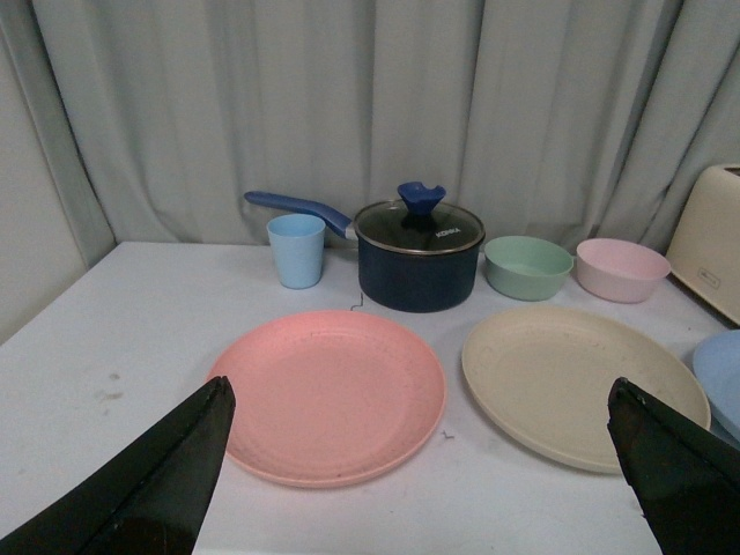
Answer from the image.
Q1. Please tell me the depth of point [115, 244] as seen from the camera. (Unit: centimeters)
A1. 73.2 centimeters, roughly.

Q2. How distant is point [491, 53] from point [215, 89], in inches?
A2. They're about 13.5 inches apart.

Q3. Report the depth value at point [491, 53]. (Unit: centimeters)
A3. Looks like 54.4 centimeters.

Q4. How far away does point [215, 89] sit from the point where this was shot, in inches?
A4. I'd estimate 22.7 inches.

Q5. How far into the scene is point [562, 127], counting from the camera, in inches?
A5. The camera is 24.0 inches from point [562, 127].

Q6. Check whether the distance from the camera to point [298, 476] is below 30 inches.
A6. Yes.

